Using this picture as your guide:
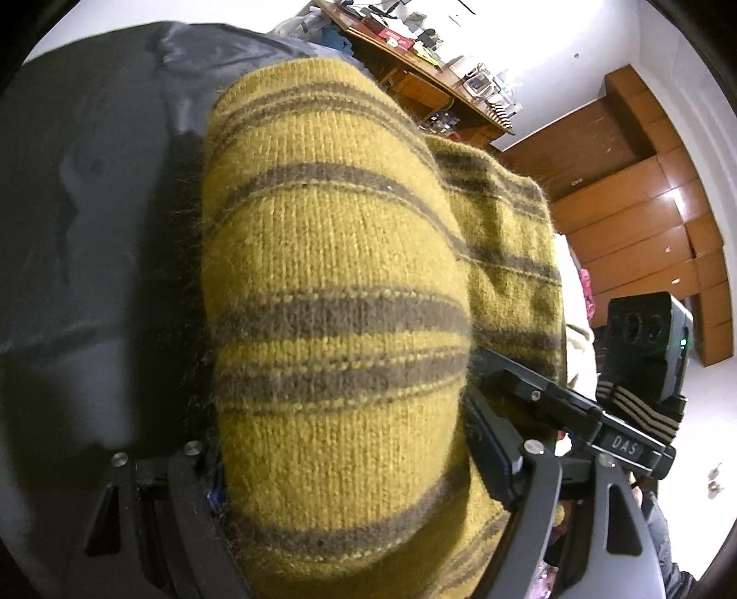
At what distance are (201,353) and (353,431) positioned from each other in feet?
0.262

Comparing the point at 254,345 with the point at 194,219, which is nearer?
the point at 254,345

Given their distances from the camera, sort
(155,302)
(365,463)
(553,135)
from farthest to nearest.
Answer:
(553,135) → (155,302) → (365,463)

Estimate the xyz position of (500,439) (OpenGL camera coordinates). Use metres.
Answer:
(0.046, -0.043, -0.080)

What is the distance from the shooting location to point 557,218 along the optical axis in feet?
9.140

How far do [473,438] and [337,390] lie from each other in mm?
62

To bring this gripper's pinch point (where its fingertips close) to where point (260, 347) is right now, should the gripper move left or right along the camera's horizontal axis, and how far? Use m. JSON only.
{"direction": "left", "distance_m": 0.023}

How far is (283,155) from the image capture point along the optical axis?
0.228ft

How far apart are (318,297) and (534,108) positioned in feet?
12.457

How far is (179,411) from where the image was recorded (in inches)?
3.63

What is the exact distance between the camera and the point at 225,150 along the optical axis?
0.260ft

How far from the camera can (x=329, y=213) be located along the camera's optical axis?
0.067 metres

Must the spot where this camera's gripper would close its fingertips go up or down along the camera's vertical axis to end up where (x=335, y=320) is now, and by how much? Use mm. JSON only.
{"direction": "up", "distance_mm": 33}

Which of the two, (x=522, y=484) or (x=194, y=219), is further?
(x=194, y=219)

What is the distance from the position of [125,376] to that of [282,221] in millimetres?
90

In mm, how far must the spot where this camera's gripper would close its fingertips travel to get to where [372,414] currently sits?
69

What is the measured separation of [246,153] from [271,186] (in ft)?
0.068

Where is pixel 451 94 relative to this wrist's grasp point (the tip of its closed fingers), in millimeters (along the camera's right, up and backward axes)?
(515, 1301, -1090)

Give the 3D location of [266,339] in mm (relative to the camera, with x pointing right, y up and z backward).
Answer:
(-22, -6, -61)

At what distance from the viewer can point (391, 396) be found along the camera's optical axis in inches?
2.55

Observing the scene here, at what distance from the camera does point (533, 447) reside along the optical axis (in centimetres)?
7.4

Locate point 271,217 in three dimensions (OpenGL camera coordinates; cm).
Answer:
(-2.3, 2.4, -6.7)

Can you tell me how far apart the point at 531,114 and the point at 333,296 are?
12.787 feet

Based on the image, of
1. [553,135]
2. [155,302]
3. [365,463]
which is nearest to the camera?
[365,463]

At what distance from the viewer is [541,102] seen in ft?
6.892

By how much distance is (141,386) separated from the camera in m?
0.084

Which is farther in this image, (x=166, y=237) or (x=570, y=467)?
(x=166, y=237)
